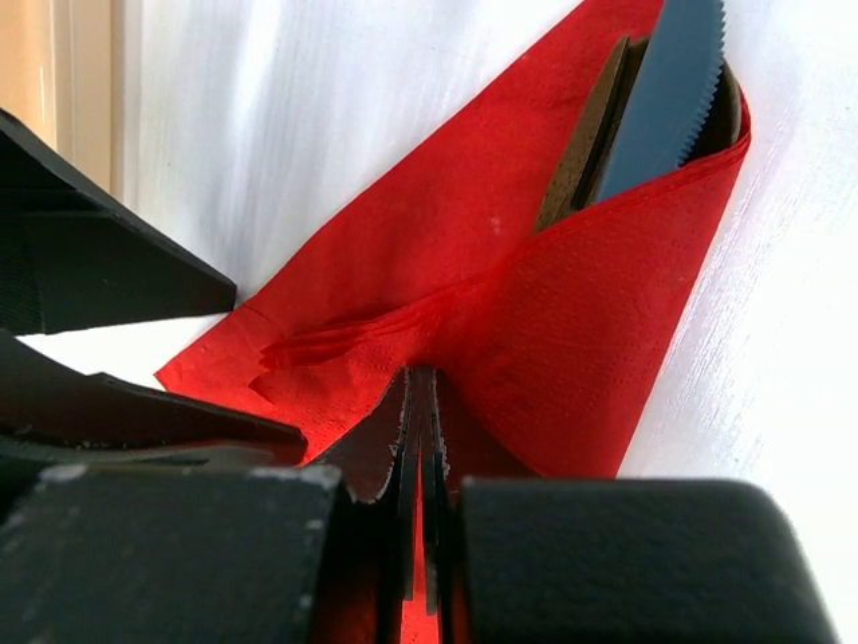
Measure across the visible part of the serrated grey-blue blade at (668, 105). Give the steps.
Real span ≈ 1.5 cm
Endpoints: (632, 92), (704, 118)
Span in pixels = √((704 - 632)² + (118 - 92)²) = 77 px
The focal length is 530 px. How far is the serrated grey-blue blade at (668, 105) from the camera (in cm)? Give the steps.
Distance from the camera = focal length · real span / span in pixels = 530 · 1.5 / 77 = 10.3 cm
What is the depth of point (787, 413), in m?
0.115
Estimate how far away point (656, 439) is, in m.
0.129
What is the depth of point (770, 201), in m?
0.109
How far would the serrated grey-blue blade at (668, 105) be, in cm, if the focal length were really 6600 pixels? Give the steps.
Distance from the camera = focal length · real span / span in pixels = 6600 · 1.5 / 77 = 128.6 cm
